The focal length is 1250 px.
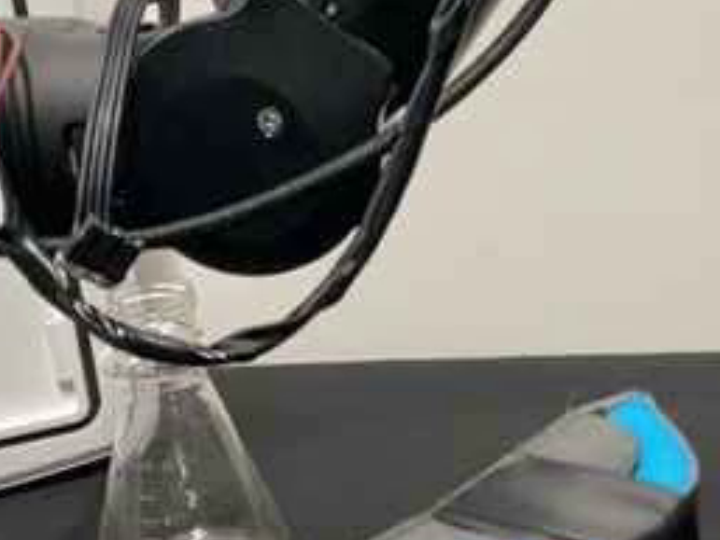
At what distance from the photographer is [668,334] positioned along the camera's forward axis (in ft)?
2.438

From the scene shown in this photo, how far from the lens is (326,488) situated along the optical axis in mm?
620

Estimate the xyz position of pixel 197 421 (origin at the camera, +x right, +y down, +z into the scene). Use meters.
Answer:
(-0.067, 0.063, 0.524)

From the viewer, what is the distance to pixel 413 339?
767mm

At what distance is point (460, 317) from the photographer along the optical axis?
758 mm

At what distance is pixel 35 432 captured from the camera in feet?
2.130

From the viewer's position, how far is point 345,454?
0.652 m

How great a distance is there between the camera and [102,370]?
655 mm

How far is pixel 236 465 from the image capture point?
53.5cm

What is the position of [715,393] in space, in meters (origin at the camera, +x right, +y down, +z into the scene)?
(0.196, 0.068, 0.677)

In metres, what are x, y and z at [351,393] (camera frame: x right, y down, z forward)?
(-0.005, 0.072, 0.732)

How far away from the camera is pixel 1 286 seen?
0.632 metres
